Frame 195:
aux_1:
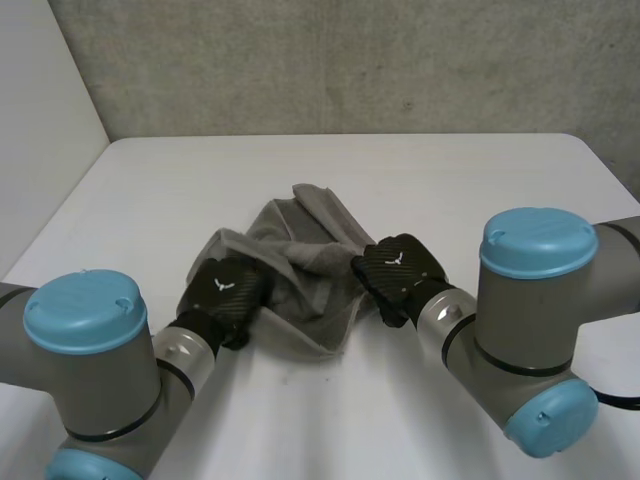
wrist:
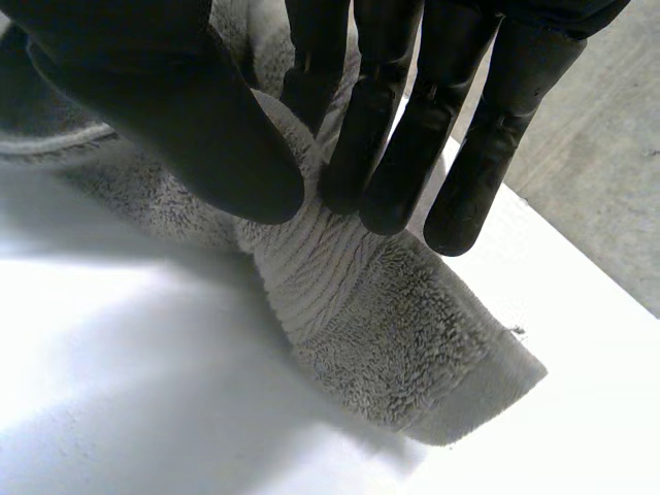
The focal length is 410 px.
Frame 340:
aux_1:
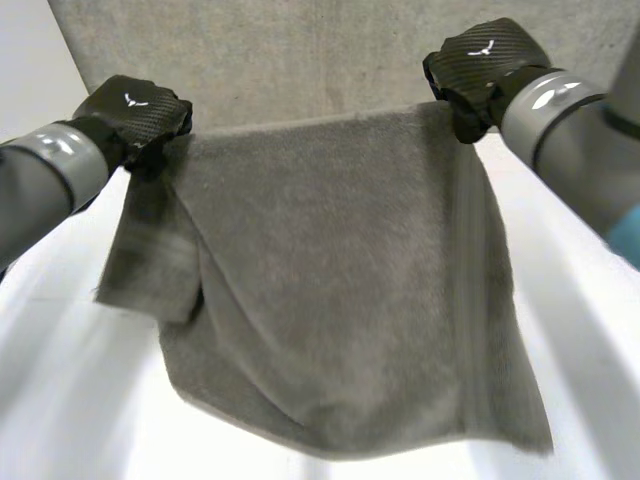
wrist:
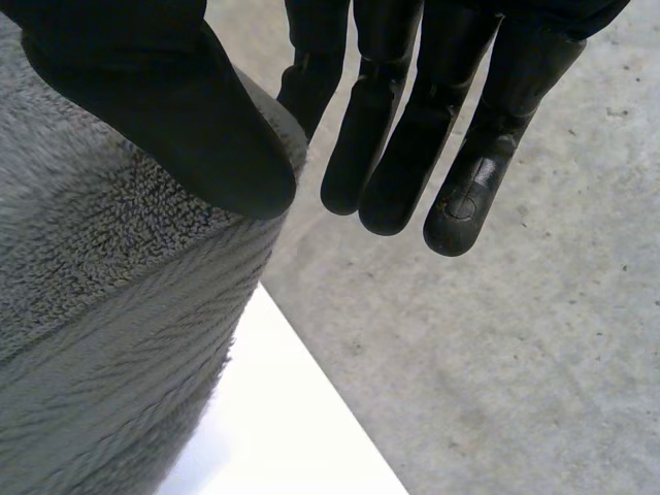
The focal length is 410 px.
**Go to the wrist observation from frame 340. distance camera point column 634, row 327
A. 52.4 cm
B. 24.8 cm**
A

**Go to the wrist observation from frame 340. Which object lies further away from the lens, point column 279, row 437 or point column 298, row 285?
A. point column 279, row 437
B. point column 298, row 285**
B

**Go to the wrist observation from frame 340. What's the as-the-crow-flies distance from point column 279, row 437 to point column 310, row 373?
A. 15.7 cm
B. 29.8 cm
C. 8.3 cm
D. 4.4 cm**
A

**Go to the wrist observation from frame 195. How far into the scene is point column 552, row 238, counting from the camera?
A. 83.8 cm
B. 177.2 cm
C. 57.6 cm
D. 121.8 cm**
C

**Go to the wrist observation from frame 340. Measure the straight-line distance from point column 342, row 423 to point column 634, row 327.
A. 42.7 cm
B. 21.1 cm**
A

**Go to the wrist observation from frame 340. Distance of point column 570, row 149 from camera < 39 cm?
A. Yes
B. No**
B

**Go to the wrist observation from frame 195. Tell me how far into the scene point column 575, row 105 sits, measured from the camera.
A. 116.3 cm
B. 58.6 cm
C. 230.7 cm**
B

